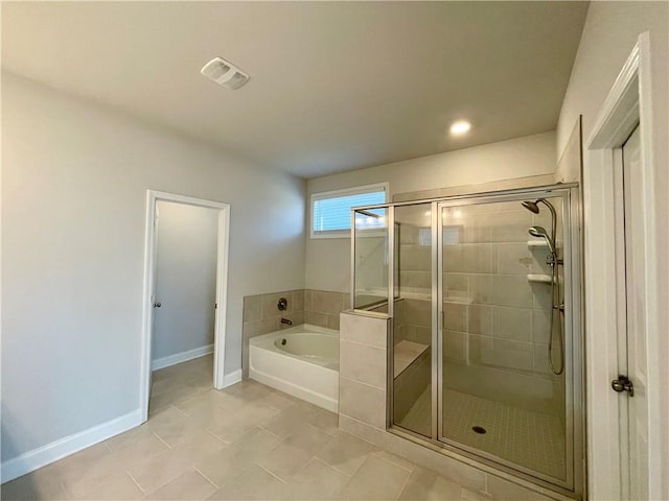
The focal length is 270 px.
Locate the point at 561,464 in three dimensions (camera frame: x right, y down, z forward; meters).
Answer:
(1.40, 1.32, 1.64)

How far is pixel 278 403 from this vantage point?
273 cm

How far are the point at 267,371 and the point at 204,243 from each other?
2188 mm

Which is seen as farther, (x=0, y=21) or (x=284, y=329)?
(x=284, y=329)

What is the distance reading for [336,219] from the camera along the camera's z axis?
383 centimetres

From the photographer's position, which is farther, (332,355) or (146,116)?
(332,355)

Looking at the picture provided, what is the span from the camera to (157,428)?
2.29m

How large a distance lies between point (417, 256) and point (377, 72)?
4.79 ft

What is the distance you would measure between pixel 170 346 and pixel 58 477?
199cm

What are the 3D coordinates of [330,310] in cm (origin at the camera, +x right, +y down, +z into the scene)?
(-5, 85, 380)

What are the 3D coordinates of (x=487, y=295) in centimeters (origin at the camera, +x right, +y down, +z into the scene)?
(142, 42, 249)

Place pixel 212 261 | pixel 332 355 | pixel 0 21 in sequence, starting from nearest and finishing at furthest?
1. pixel 0 21
2. pixel 332 355
3. pixel 212 261

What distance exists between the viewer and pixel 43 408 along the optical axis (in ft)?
6.17

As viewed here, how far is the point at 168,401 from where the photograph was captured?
271 cm

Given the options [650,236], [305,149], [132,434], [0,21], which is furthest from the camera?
[305,149]

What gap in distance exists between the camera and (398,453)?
2.02 metres

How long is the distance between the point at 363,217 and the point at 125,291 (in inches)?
86.3

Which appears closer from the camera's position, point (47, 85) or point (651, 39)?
point (651, 39)

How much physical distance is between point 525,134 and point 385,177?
4.80ft

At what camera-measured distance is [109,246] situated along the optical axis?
2.19 m

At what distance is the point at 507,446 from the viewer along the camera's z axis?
6.42 ft

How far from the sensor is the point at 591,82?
1.29 meters

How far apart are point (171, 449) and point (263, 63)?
9.23ft
